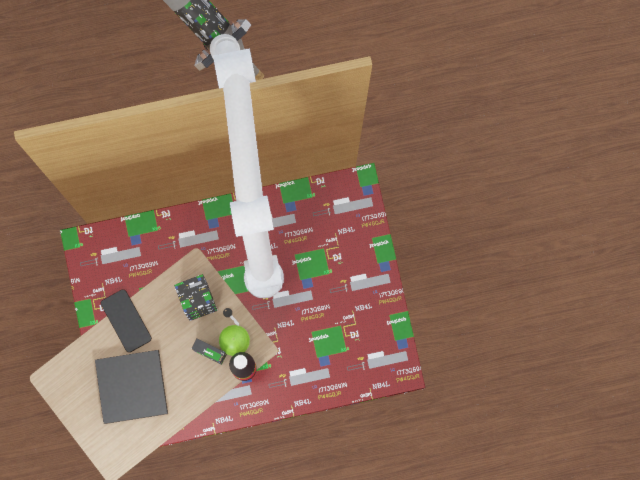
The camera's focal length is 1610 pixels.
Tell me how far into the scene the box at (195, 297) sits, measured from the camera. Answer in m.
3.74 meters
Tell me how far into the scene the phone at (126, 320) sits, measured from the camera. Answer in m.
3.90 meters
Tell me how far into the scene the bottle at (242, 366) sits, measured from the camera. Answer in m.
3.67 meters
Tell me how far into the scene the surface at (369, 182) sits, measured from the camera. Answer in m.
3.97 meters
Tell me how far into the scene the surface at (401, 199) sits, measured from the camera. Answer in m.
4.85 meters
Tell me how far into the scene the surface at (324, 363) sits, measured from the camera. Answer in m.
3.90 meters
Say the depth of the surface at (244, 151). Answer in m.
3.38 meters
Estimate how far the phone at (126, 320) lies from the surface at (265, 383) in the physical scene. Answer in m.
0.37 meters
